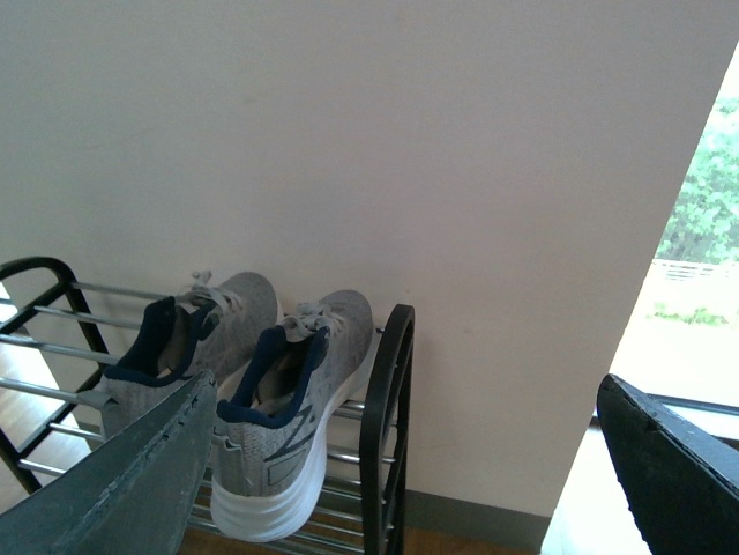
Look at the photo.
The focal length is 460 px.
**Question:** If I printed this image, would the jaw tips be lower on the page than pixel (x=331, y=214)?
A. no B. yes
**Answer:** B.

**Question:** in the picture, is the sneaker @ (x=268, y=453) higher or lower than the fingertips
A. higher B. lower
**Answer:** B.

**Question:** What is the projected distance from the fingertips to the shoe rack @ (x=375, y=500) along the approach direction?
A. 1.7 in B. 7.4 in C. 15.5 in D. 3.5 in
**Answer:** B.

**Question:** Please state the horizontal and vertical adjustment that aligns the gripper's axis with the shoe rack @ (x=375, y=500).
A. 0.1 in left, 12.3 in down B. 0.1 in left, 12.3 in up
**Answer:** A.

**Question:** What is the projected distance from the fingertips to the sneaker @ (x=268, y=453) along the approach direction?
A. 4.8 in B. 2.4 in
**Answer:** A.

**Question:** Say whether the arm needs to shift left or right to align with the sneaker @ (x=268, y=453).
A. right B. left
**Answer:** B.

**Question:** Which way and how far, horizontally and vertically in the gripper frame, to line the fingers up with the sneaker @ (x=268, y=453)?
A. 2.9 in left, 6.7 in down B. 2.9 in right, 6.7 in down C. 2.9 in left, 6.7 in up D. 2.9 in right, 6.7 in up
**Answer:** A.

